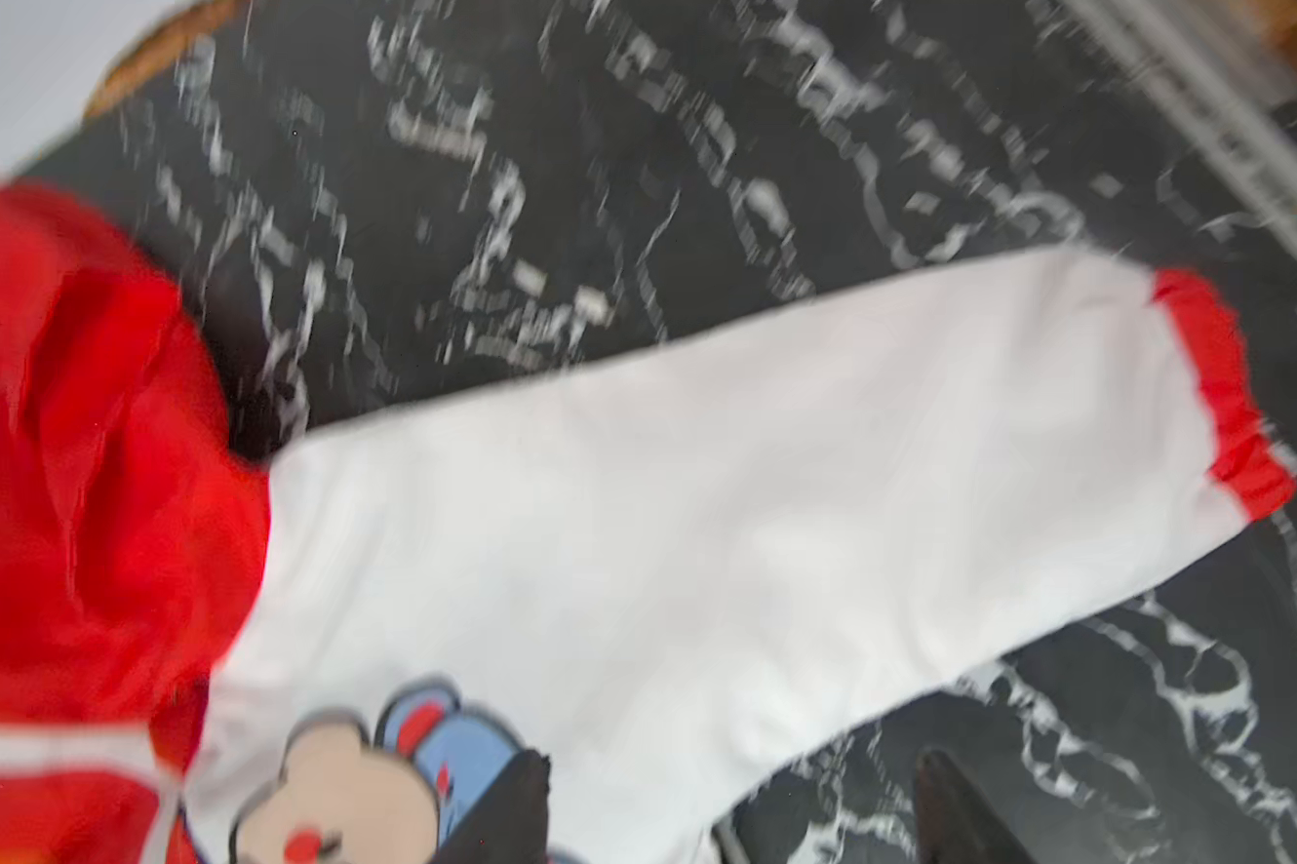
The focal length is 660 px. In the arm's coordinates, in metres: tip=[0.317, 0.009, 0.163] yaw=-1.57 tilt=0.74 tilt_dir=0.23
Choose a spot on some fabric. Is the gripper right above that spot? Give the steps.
Fabric: at (652, 562)
Going straight down, the gripper lands at: (820, 674)
Gap right in the picture ≈ -0.063 m
Gap up in the picture ≈ 0.036 m
Picture right, in the arm's axes = (cos(yaw), sin(yaw)) = (cos(-1.57), sin(-1.57)) = (0.001, -1.000)
Picture up, in the arm's axes = (-sin(yaw), cos(yaw)) = (1.000, 0.001)
Move = gap right · picture right + gap up · picture up = -0.063 · (0.001, -1.000) + 0.036 · (1.000, 0.001) = (0.036, 0.063) m
Target = tip + move = (0.317, 0.009) + (0.036, 0.063) = (0.353, 0.072) m
Distance to move = √(0.036² + 0.063²) = 0.073 m
Lined up (within 0.02 m)? 0.073 ≥ 0.02, so no
